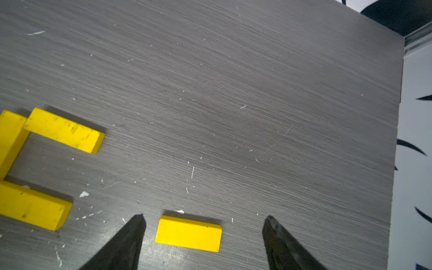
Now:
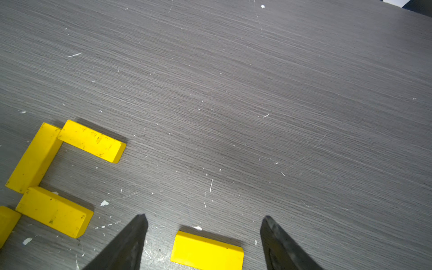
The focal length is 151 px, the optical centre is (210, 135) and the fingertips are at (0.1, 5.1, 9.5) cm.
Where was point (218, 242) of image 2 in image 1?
[199, 222]
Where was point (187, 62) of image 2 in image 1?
[168, 50]
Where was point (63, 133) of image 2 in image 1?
[30, 122]
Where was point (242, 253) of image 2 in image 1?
[220, 229]
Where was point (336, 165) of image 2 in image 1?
[300, 151]
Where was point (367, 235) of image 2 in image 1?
[319, 207]
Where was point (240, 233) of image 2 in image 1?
[219, 213]
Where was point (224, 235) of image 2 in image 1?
[204, 216]
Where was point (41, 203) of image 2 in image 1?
[10, 198]
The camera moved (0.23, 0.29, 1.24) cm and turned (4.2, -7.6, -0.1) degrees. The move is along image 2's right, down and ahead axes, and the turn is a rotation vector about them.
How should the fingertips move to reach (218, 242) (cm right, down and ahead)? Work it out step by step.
Same point in image 1: (199, 222)
Lens distortion: small
With the camera's turn undone = (199, 222) rotated by (-4.2, 7.6, 0.1) degrees = (219, 237)
Shift in y = 237 - 242 = -5 px, too small to triangulate
Estimated depth ≈ 19.7 cm
Right of the camera ≈ 1.1 cm
Down from the camera ≈ 13.0 cm
Offset = (right, down, depth) - fingertips = (1.1, 13.0, 19.7) - (0.1, 5.1, 9.5) = (1.0, 7.9, 10.2) cm
Between the fingers? no
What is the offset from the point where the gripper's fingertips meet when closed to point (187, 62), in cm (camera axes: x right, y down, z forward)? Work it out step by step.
Same point in image 1: (168, 50)
Lens distortion: small
With the camera's turn undone = (168, 50) rotated by (-4.2, 7.6, 0.1) degrees = (190, 66)
Shift in y = 66 - 62 = 4 px, too small to triangulate
Estimated depth ≈ 26.7 cm
Right of the camera ≈ -3.9 cm
Down from the camera ≈ -12.1 cm
Offset = (right, down, depth) - fingertips = (-3.9, -12.1, 26.7) - (0.1, 5.1, 9.5) = (-4.0, -17.2, 17.2) cm
Between the fingers? no
